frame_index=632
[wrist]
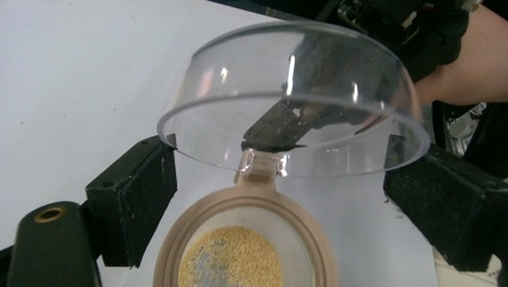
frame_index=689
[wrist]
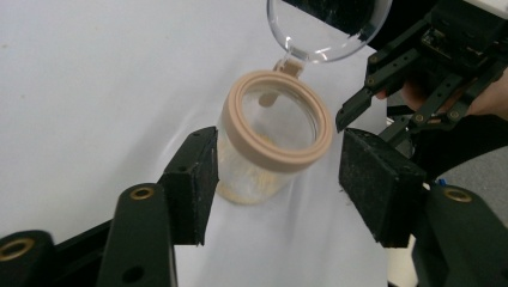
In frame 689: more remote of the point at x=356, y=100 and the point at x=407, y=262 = The point at x=407, y=262
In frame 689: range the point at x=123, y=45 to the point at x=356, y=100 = 25cm
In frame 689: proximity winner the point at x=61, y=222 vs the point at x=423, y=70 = The point at x=61, y=222
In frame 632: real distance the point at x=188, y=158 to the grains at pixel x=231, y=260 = 9cm
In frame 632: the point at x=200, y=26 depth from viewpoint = 32cm
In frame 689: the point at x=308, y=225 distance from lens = 25cm
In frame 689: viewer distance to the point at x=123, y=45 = 28cm
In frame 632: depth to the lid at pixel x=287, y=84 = 5cm
